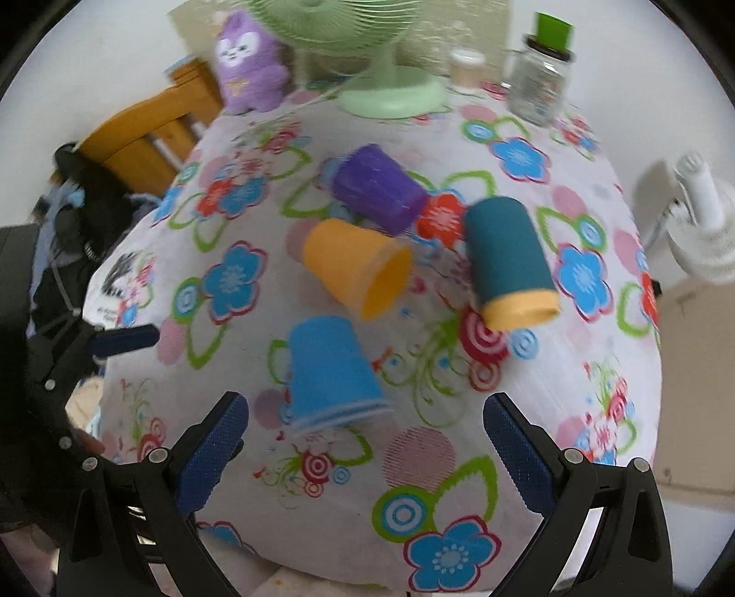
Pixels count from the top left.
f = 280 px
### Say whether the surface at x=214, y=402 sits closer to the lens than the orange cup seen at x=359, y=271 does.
No.

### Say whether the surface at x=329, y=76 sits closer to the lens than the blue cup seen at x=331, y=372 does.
No.

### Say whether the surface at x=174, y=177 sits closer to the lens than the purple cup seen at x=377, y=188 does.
No.

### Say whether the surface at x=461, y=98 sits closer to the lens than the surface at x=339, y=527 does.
No.

